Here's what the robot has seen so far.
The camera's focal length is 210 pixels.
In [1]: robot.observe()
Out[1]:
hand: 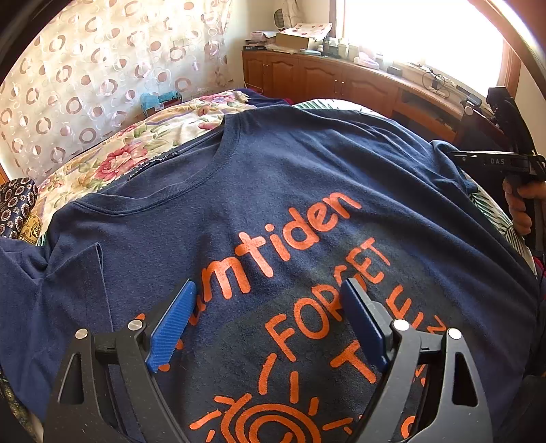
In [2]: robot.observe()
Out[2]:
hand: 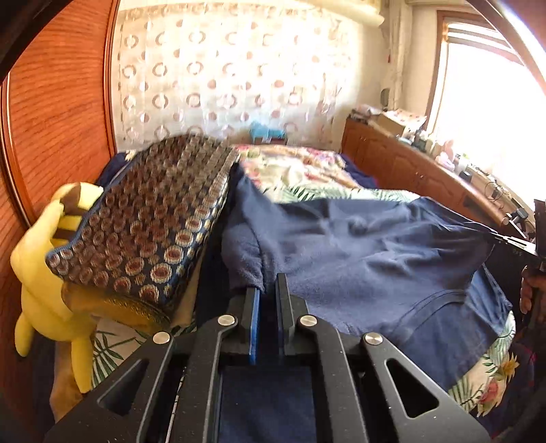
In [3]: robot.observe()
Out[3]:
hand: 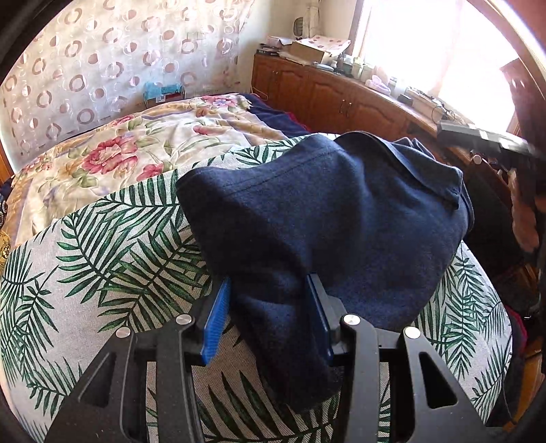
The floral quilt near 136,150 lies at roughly 63.0 centimeters from the camera.
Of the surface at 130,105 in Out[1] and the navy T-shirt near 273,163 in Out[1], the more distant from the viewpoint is the surface at 130,105 in Out[1].
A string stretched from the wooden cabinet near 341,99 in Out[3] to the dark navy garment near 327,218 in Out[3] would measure 134.7 centimeters.
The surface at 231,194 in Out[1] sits 15.9 centimeters from the camera.
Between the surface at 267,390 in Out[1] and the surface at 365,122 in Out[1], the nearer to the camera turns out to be the surface at 267,390 in Out[1].
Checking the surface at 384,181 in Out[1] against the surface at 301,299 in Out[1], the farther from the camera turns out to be the surface at 384,181 in Out[1].
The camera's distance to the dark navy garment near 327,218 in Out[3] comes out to 12.9 centimeters.
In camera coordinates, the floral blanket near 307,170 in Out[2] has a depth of 109.1 centimeters.
